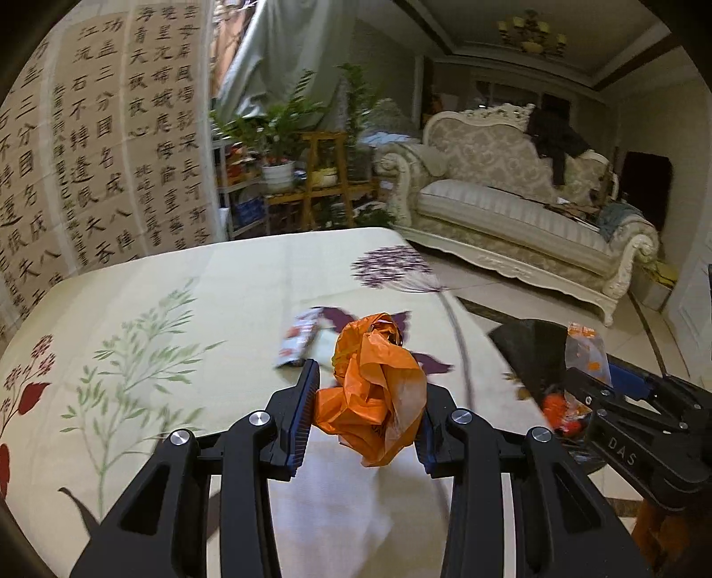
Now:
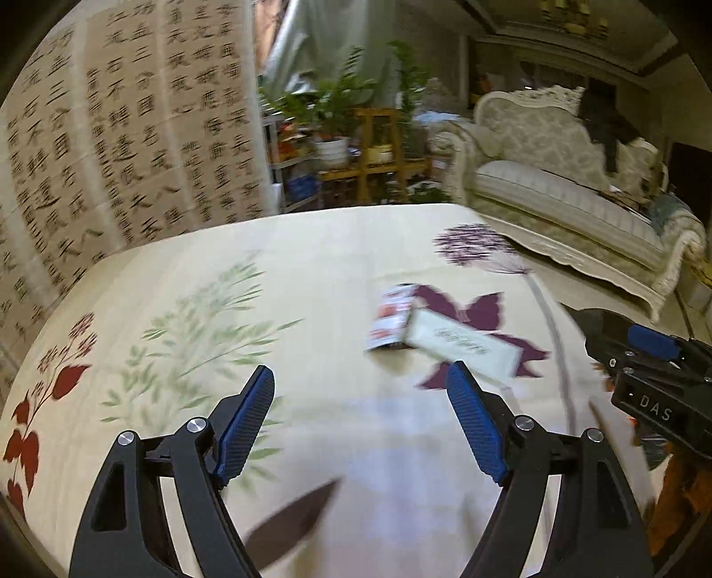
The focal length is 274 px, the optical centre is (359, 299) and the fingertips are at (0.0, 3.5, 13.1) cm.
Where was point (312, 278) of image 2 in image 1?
[236, 303]
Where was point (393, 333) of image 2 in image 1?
[294, 352]
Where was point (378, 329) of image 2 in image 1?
[284, 349]
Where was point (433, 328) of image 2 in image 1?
[332, 347]
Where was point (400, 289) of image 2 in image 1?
[310, 312]
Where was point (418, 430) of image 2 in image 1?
[317, 438]
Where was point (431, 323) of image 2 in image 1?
[332, 342]
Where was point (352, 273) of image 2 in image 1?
[273, 297]
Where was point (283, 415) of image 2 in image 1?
[202, 423]
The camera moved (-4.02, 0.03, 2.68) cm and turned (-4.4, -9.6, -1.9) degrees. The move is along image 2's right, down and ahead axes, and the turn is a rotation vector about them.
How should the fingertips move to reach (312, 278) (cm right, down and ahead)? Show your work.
Match in image 1: (236, 303)
Lens distortion: too large to triangulate
Depth ≈ 28.1 cm
Right of the camera = (x − centre x) × depth / focal length = (312 − 359) × 28.1 / 274 = -4.8 cm
Down from the camera = (y − centre y) × depth / focal length = (278 − 299) × 28.1 / 274 = -2.2 cm
Offset = (right, down, depth) − fingertips = (-4.8, -2.2, 28.1) − (0.0, 3.5, 13.1) = (-4.8, -5.7, 15.0) cm
Between the fingers? no
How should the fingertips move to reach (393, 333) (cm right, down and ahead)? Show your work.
Match in image 1: (294, 352)
Lens distortion: small
Without the rotation = (294, 352) rotated by (4.4, 9.6, 1.9) degrees = (340, 328)
Shift in x = 340 − 393 = -53 px
Pixels from centre = 340 − 359 = -19 px
Depth = (focal length × move right − pixels from centre × move ahead) / shift = (274 × (-4.02) − (-19) × 2.68) / (-53) = (-1101.48 − (-50.92)) / (-53) = -1050.56 / (-53) = 19.8 cm
Right of the camera = (x − centre x) × depth / focal length = (393 − 359) × 19.8 / 274 = 2.5 cm
Down from the camera = (y − centre y) × depth / focal length = (333 − 299) × 19.8 / 274 = 2.5 cm
Offset = (right, down, depth) − fingertips = (2.5, 2.5, 19.8) − (0.0, 3.5, 13.1) = (2.5, -1.0, 6.7) cm
Between the fingers? no
